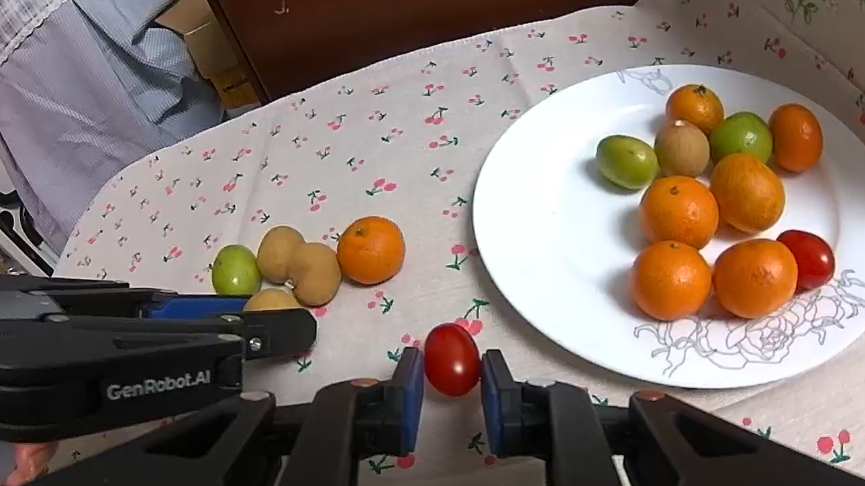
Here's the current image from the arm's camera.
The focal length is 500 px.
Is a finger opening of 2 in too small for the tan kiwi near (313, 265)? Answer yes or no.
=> no
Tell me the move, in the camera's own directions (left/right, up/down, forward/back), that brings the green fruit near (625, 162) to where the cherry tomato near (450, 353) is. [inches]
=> left: 3.1, down: 2.7, back: 2.6
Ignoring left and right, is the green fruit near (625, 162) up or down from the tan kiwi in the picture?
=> up
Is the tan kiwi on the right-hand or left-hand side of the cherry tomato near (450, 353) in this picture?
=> left
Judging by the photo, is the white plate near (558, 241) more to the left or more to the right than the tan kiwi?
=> right
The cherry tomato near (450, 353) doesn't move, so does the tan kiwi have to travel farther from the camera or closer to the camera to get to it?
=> closer
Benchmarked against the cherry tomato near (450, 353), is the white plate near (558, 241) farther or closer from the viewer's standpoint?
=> farther
